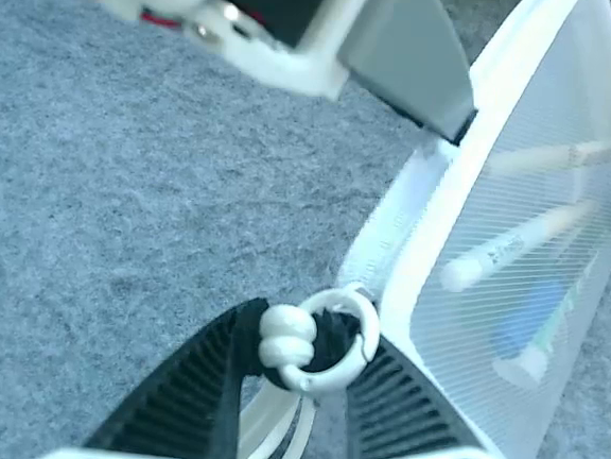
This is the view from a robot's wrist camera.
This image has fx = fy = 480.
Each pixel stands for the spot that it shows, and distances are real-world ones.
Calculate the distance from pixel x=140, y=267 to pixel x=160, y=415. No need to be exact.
That's roughly 6 inches.
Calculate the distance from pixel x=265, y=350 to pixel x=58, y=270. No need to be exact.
That's roughly 6 inches.
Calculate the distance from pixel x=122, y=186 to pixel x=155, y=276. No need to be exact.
That's roughly 2 inches.
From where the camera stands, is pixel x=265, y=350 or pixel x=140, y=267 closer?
That's pixel x=265, y=350.
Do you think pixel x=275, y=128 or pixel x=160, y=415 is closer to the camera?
It's pixel x=160, y=415.
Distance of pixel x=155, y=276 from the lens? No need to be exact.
Maybe 9 inches.
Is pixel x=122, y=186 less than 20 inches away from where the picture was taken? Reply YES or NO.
YES.
